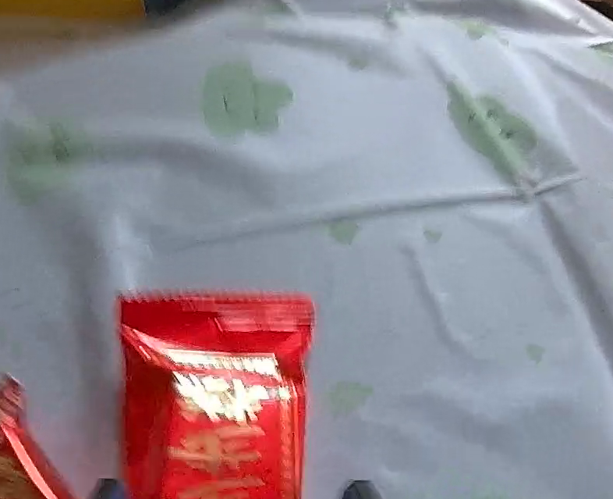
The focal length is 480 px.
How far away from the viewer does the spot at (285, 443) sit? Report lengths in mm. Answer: 119 mm
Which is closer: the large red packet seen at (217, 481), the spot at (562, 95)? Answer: the large red packet seen at (217, 481)
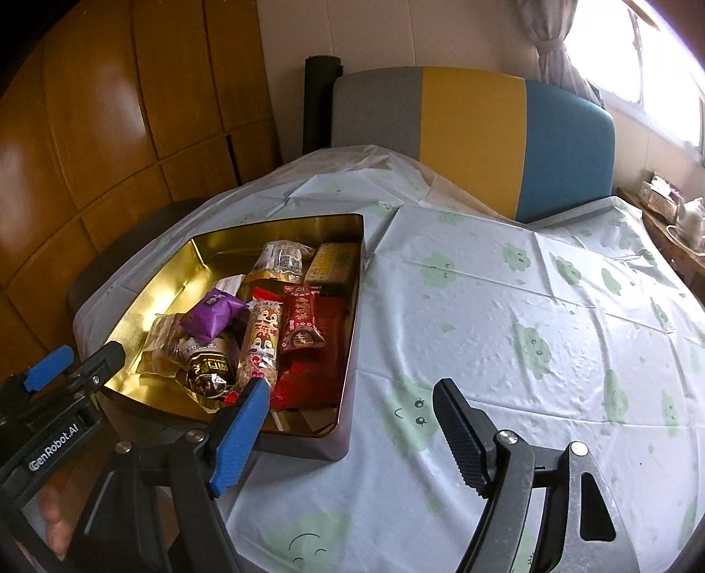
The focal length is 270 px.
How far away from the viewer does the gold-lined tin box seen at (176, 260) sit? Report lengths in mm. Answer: 330 mm
